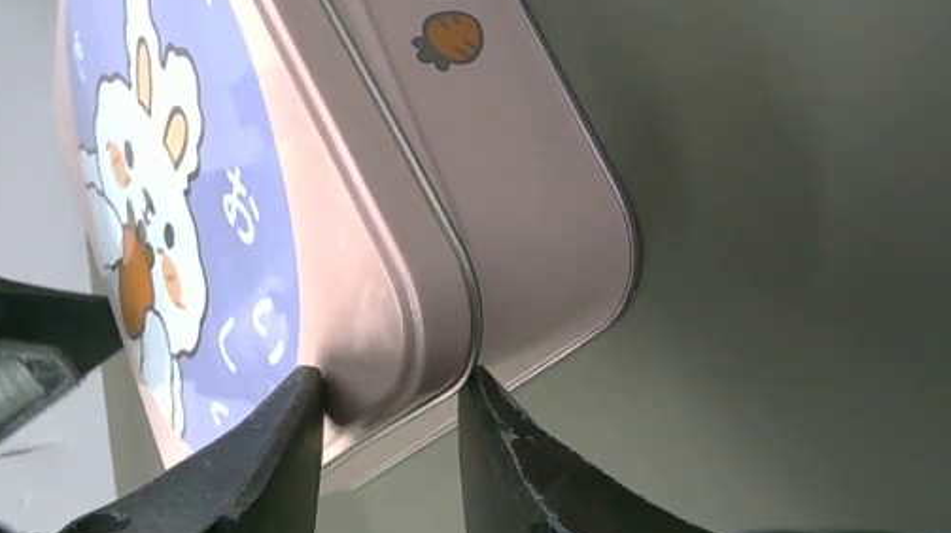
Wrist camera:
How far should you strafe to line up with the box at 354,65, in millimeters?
6 mm to the left
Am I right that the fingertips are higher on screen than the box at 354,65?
no
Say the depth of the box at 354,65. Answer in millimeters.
approx. 135 mm
